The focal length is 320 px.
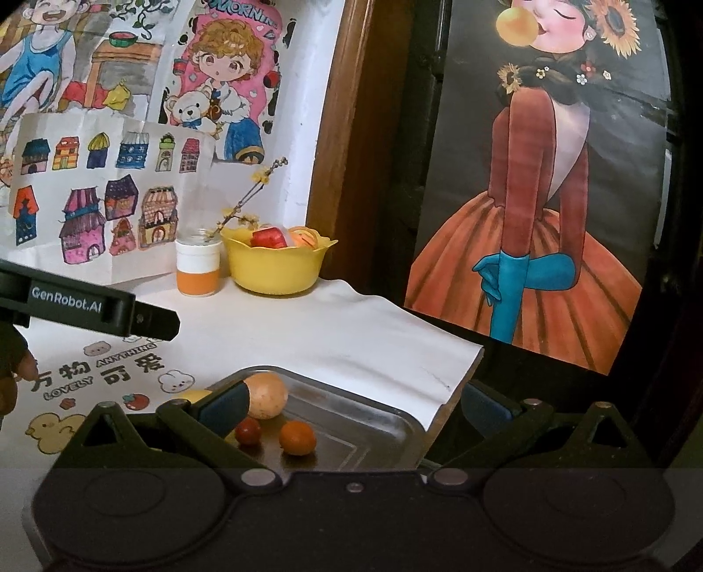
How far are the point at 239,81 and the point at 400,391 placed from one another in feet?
1.953

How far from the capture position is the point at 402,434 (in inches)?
10.64

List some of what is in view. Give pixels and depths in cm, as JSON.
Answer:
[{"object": "small tangerine", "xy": [298, 438], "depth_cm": 23.7}, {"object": "steel tray", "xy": [374, 422], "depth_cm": 28.8}, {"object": "small red fruit", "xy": [248, 431], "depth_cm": 23.8}]

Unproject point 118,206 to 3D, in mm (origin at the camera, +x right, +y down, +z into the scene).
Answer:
(-354, -146, 385)

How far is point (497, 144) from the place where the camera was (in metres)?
0.655

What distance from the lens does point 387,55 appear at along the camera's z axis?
608 millimetres

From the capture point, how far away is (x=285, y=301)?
22.22 inches

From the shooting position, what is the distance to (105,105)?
0.308 meters

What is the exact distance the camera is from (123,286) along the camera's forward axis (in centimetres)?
44.5

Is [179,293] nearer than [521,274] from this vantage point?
Yes

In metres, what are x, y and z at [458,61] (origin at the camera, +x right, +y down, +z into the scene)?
(0.263, -0.605, 0.631)

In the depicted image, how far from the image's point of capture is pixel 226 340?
406 millimetres

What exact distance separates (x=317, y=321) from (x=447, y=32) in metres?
0.799

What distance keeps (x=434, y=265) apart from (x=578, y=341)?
41.9cm

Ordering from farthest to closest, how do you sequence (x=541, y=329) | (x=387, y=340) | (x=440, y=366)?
1. (x=541, y=329)
2. (x=387, y=340)
3. (x=440, y=366)

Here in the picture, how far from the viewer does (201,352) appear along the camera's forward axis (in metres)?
0.370

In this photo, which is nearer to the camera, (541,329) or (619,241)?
(619,241)

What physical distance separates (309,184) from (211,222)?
0.767 ft
